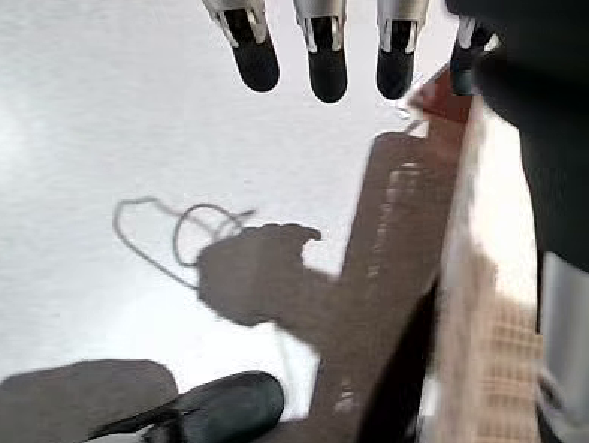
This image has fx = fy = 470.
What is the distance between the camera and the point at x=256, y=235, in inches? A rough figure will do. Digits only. 21
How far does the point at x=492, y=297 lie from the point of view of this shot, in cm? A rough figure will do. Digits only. 17
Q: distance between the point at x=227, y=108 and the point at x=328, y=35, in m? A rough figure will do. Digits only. 0.41
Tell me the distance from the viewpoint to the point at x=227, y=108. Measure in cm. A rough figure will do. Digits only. 56
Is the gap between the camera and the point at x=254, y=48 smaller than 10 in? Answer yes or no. yes
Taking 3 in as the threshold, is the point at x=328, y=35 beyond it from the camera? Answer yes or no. yes
